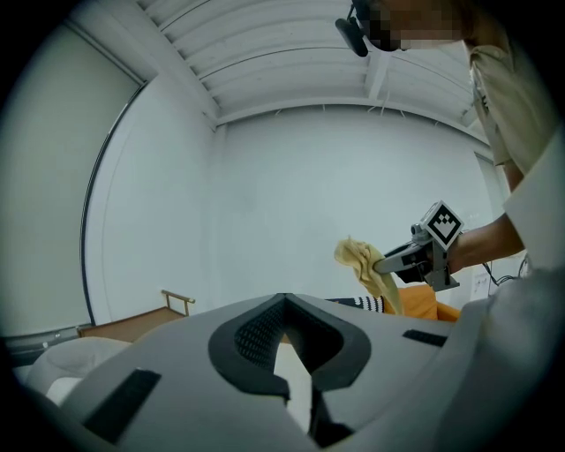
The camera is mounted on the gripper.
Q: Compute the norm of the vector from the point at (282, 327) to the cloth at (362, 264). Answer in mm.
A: About 230 mm.
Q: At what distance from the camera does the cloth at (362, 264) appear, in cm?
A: About 25.0 cm.
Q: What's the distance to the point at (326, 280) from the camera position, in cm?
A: About 104.8 cm.
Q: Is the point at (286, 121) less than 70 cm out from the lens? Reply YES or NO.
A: NO.
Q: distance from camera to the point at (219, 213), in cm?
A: About 133.9 cm.
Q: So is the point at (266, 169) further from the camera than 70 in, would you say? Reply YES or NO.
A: NO.
